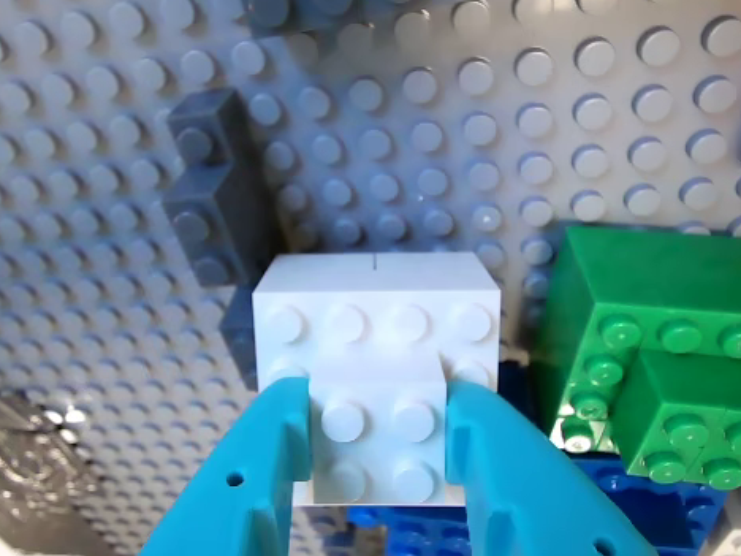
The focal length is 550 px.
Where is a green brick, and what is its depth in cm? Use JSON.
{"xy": [697, 418], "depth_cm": 6.6}
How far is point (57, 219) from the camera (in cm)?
9.8
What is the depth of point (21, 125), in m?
0.088
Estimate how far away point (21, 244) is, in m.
0.103
